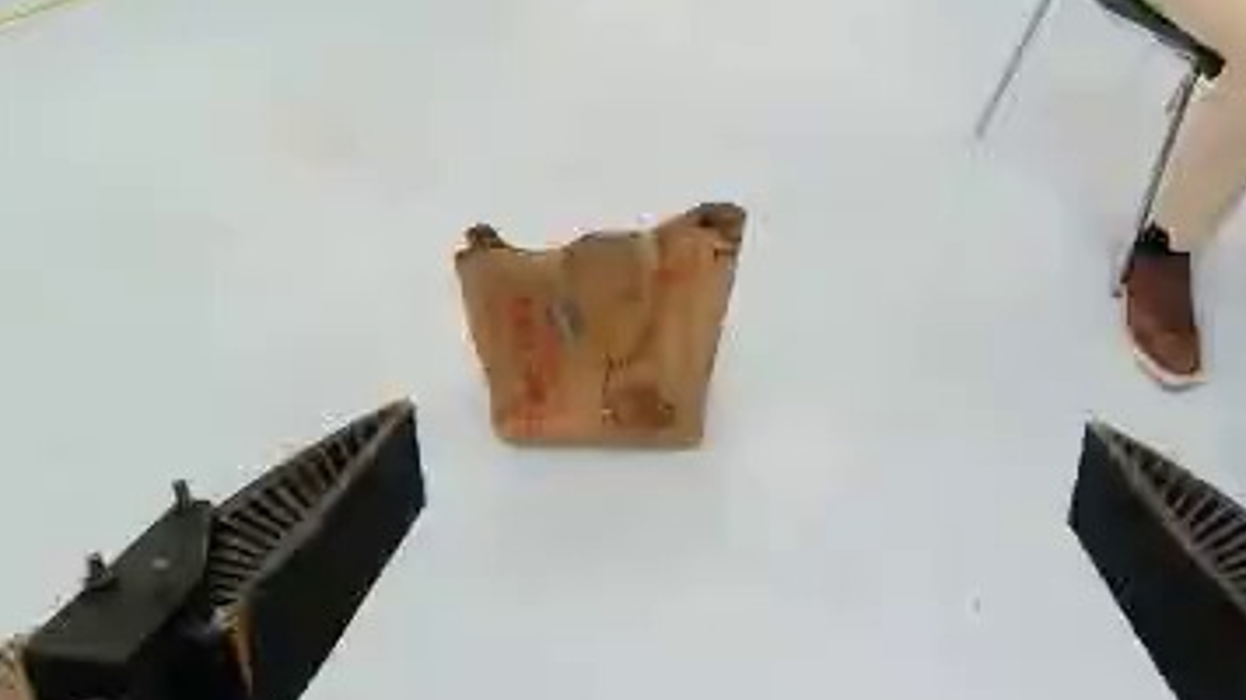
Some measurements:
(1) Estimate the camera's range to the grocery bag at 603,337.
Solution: About 103.8 cm from the camera.
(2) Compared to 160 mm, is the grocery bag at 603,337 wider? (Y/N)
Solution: Y.
